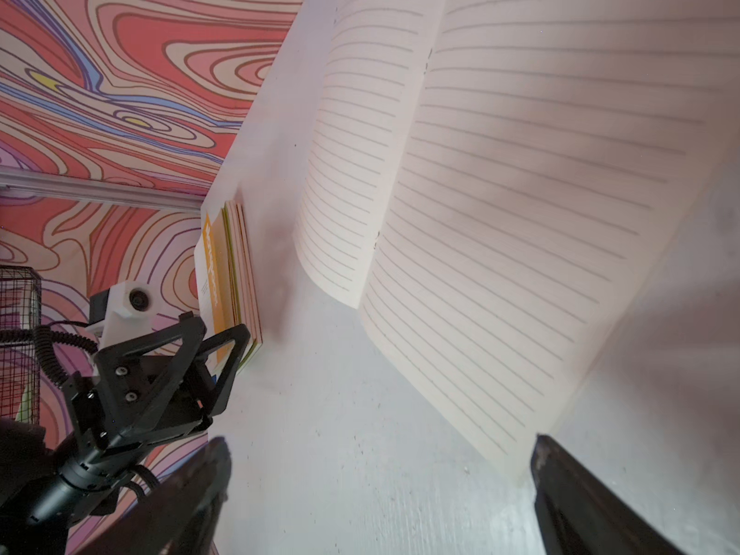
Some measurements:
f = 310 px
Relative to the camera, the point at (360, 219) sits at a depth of 9.1 inches.
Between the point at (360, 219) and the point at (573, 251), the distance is 5.8 inches.
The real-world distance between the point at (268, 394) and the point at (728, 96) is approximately 16.8 inches.
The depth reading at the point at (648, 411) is 3.9 inches.
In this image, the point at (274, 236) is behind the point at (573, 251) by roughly 10.4 inches.
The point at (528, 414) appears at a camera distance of 5.1 inches.
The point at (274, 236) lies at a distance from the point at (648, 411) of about 14.2 inches.
